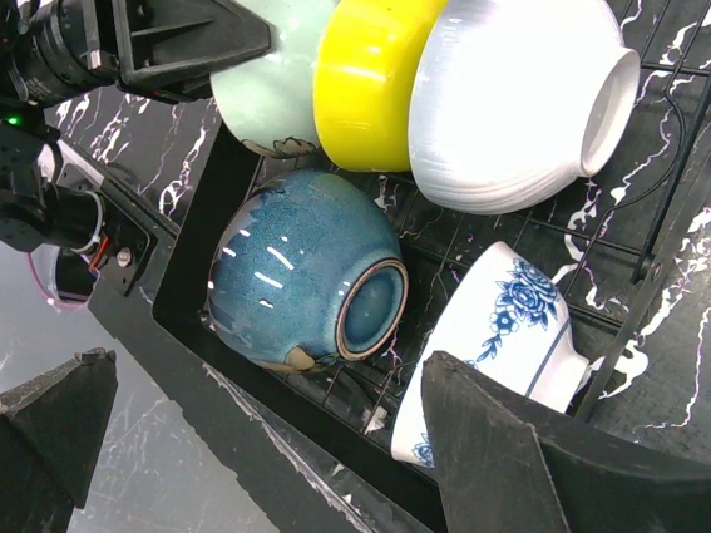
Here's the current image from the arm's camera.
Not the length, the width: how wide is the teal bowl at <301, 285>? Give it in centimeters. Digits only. 11.0
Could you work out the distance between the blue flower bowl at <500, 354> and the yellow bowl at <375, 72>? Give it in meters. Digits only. 0.149
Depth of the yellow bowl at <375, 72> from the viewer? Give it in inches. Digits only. 10.5
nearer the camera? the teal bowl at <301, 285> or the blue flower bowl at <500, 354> blue flower bowl
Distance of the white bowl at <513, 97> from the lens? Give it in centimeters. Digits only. 21.9
